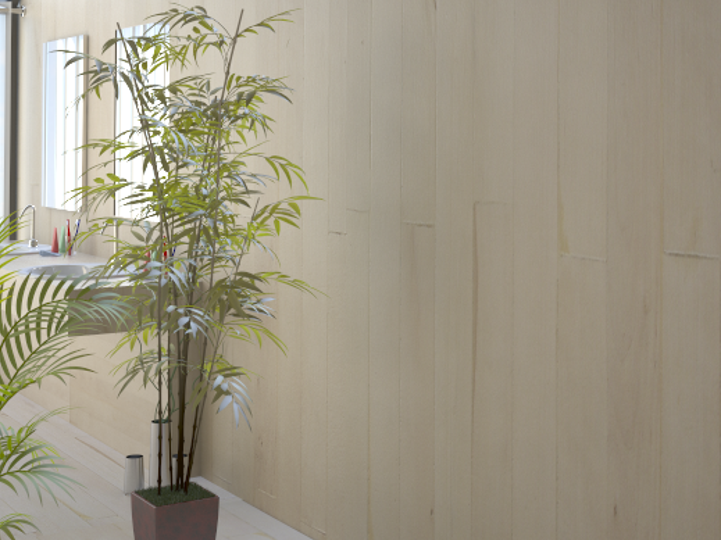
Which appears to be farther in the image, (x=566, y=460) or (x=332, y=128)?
(x=332, y=128)

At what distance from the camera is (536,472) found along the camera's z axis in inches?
127

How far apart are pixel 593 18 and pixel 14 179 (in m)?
4.94

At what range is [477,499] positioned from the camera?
11.3ft

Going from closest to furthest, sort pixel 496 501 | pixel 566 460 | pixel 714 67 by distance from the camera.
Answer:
1. pixel 714 67
2. pixel 566 460
3. pixel 496 501

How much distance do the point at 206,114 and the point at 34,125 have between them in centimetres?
352

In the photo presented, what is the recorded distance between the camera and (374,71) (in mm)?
3800

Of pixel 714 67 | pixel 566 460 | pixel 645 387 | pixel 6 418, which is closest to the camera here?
pixel 714 67

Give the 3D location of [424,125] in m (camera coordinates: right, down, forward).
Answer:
(0.19, -0.42, 3.57)

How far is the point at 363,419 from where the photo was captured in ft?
13.0

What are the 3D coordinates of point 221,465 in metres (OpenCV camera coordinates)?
(-0.53, 0.74, 4.90)

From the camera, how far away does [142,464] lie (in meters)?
4.84

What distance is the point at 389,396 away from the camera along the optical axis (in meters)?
3.81

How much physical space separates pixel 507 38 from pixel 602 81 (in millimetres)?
398

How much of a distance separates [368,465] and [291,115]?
122cm

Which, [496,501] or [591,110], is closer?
[591,110]

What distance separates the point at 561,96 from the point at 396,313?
1.00m

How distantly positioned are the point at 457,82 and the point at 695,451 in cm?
125

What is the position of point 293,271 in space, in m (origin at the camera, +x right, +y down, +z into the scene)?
(-0.23, 0.00, 4.32)

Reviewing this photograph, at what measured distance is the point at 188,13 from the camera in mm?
3473

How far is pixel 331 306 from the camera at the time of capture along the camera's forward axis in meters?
4.10

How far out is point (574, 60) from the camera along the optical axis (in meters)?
2.99

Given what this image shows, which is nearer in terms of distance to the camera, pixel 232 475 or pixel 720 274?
pixel 720 274
